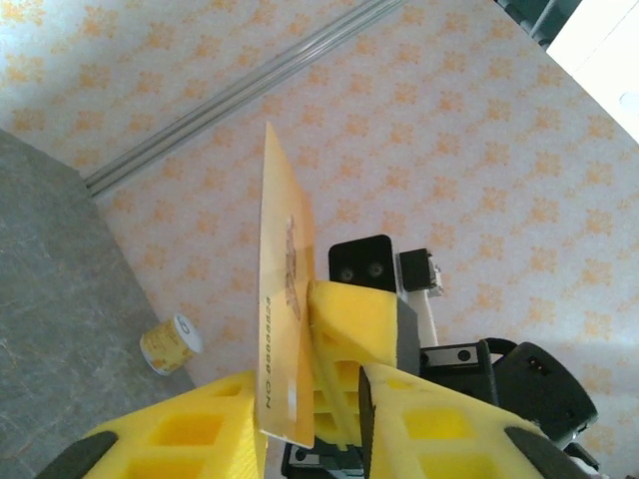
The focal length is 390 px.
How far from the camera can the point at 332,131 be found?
32.02 inches

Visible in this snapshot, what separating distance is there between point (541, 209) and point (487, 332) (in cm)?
25.8

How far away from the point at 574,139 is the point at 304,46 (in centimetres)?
57.3

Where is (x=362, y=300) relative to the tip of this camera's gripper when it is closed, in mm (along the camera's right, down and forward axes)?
(16, -13, 46)

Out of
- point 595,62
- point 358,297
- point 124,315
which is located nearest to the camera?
point 358,297

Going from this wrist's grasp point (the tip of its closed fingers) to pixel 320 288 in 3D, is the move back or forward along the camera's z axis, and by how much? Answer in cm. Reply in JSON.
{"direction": "forward", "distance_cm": 4.3}

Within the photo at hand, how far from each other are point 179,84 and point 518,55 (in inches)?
27.12

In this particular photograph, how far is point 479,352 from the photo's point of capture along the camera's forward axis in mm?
185

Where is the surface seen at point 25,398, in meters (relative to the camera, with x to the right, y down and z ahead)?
(-0.261, 0.143, 0.352)

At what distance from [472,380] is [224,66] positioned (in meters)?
0.756

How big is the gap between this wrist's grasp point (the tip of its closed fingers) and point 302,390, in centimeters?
1.8

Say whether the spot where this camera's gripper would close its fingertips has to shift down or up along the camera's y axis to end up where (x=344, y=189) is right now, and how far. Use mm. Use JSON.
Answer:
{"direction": "up", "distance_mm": 137}

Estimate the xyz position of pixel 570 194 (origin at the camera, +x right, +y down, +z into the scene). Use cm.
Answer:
(48.6, -8.8, 73.9)

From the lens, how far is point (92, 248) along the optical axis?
0.636m

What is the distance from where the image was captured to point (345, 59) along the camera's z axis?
84.4cm

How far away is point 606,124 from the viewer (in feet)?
2.486

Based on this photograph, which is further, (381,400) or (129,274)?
(129,274)

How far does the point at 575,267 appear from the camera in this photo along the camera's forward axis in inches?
28.05

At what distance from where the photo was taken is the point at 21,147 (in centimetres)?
62.3

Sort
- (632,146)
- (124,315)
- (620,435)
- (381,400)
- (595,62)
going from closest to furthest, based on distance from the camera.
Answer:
1. (381,400)
2. (124,315)
3. (620,435)
4. (632,146)
5. (595,62)

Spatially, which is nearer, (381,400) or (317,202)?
(381,400)

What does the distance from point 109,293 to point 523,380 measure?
57.4 centimetres

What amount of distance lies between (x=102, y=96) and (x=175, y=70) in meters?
0.133

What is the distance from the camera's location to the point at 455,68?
0.818 meters

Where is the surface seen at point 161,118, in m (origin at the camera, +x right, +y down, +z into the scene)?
(-0.307, -0.245, 0.783)

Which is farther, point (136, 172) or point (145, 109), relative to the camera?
point (136, 172)

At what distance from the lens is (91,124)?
697mm
